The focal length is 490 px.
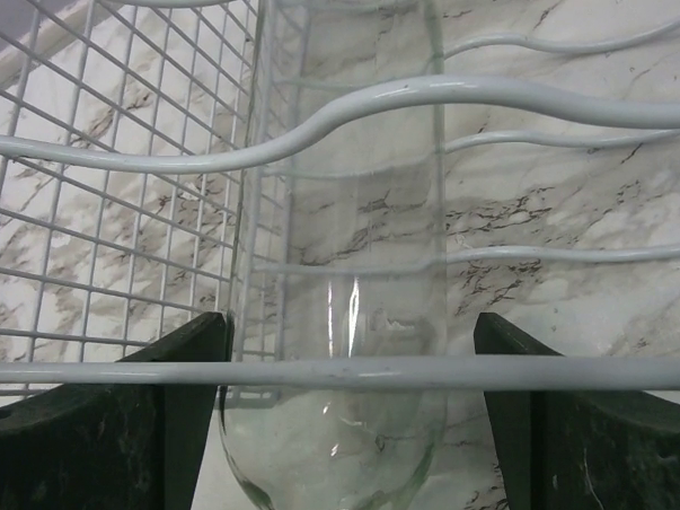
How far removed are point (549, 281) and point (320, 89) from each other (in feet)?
0.415

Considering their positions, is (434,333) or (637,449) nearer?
(637,449)

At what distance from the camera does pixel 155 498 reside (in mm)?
102

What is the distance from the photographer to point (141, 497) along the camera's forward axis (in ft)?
0.316

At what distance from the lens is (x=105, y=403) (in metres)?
0.085

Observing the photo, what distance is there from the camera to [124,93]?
0.920ft

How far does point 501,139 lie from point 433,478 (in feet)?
0.414

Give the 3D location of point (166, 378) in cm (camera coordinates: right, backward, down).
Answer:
(-3.3, -9.5, 2.4)

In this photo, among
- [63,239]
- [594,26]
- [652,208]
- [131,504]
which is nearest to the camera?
[131,504]

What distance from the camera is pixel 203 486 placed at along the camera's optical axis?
199 millimetres

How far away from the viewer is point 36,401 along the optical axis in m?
0.087

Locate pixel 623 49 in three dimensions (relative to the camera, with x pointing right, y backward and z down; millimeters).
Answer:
(105, -174, -76)

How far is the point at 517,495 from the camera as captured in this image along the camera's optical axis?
108mm

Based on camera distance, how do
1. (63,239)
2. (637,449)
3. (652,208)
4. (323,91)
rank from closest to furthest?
1. (637,449)
2. (652,208)
3. (323,91)
4. (63,239)

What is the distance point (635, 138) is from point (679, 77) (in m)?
0.027

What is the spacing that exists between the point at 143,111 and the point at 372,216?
0.518 ft

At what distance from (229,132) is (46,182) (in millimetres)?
124

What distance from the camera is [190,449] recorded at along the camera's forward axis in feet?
0.400

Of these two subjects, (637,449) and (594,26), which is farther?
(594,26)

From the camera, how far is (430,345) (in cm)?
17.2

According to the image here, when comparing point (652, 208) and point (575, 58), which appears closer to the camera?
point (652, 208)

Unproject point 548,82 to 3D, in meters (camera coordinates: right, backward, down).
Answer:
(0.080, -0.183, -0.066)
